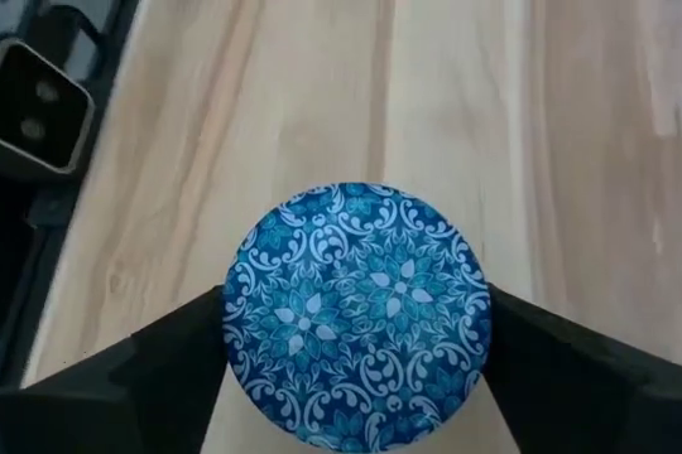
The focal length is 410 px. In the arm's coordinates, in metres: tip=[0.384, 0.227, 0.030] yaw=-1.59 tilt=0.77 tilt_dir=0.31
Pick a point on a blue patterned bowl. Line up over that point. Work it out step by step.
Blue patterned bowl: pixel (355, 313)
Spot straight below the gripper: (349, 298)
Error right in the image ≈ 0.005 m
Error up in the image ≈ -0.006 m
Image right, in the arm's axes = (cos(yaw), sin(yaw)) = (cos(-1.59), sin(-1.59)) = (-0.019, -1.000)
Image up, in the arm's axes = (-sin(yaw), cos(yaw)) = (1.000, -0.019)
Move = error right × image right + error up × image up = 0.005 × (-0.019, -1.000) + (-0.006) × (1.000, -0.019) = (-0.006, -0.005) m
Target = tip + move = (0.384, 0.227) + (-0.006, -0.005) = (0.378, 0.222) m
Distance to move = √((-0.006)² + (-0.005)²) = 0.008 m
Lined up before the move (within 0.02 m)? 0.008 < 0.02, so yes
